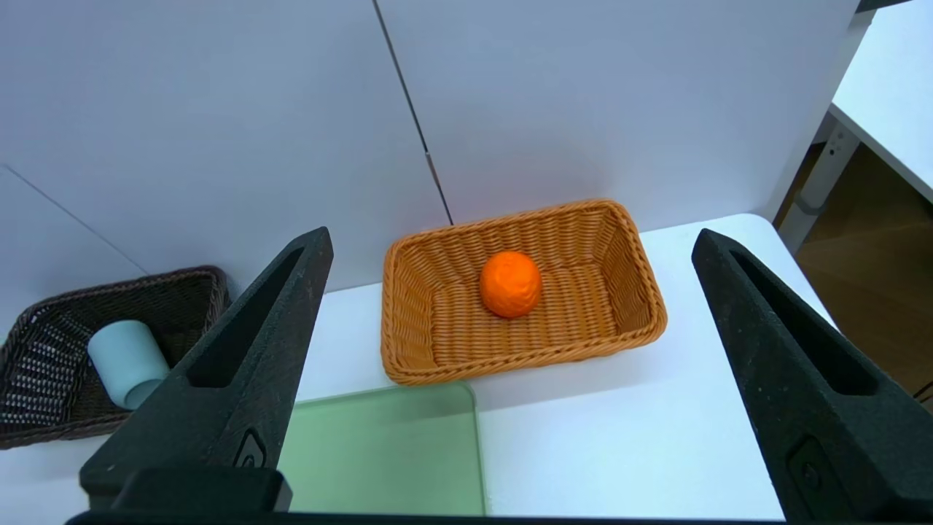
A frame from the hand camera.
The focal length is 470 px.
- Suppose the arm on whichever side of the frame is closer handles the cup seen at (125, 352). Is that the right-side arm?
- No.
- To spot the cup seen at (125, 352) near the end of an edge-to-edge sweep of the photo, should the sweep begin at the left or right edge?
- Right.
